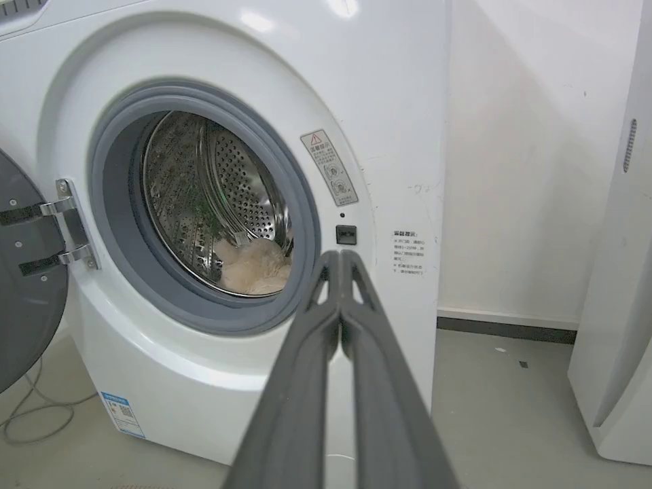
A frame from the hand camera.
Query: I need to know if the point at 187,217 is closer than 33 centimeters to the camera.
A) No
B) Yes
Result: A
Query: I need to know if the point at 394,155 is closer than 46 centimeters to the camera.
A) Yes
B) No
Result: A
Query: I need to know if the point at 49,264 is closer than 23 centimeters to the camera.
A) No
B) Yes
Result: A
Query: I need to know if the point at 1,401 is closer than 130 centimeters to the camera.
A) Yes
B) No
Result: A
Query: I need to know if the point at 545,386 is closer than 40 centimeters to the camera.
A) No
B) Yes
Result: A
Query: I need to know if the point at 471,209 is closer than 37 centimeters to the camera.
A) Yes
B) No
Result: B
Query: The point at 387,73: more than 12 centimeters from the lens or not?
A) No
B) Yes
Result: B
